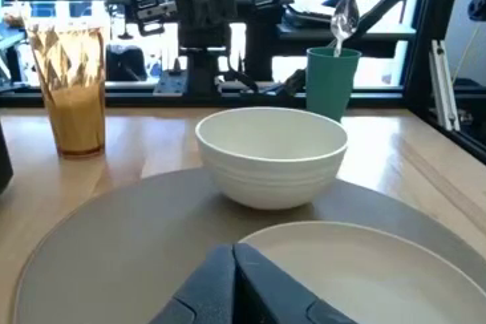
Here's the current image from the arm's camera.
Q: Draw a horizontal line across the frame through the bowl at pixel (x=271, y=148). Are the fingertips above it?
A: No
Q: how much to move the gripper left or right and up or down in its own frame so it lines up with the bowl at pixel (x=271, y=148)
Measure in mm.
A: Right: 86 millimetres / down: 76 millimetres
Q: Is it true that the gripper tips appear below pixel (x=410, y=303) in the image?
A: No
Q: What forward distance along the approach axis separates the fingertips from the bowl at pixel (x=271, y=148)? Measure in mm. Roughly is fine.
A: 394 millimetres
